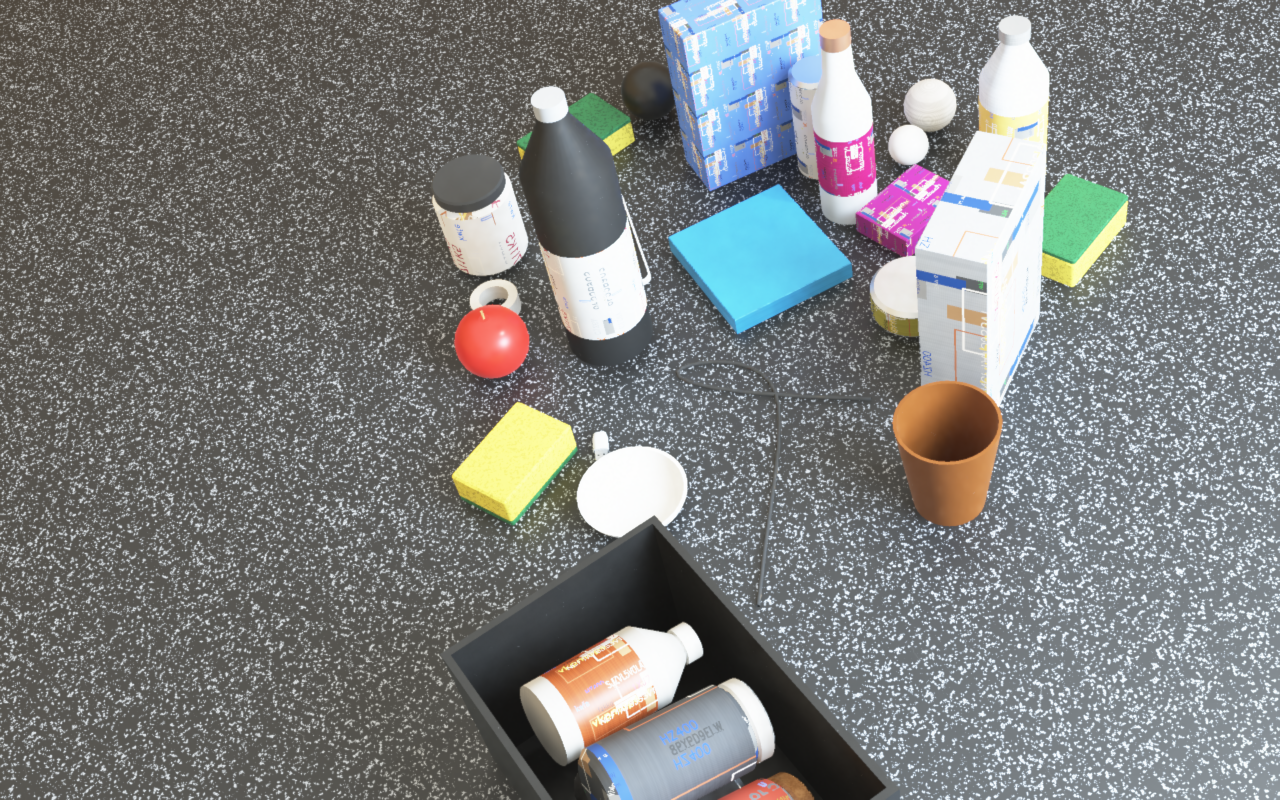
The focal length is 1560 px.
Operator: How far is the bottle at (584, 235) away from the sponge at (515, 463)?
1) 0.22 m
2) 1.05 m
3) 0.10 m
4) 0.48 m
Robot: 1
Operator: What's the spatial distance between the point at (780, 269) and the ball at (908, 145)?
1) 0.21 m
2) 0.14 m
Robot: 1
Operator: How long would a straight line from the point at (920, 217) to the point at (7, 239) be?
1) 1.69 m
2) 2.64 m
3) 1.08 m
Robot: 3
